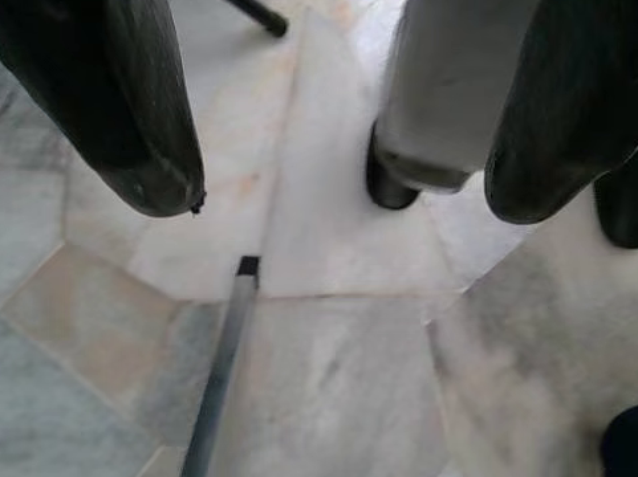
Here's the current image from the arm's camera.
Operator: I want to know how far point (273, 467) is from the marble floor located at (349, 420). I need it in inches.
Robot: 3.9in.
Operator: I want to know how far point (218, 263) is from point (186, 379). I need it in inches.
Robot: 5.3in.
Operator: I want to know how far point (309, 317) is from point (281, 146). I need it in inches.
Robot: 7.7in.
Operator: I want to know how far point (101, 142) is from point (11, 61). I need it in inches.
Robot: 0.5in.
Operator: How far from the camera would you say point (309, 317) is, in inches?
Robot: 23.4in.
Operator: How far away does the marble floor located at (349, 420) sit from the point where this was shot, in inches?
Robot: 23.2in.
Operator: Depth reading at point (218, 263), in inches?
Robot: 23.5in.
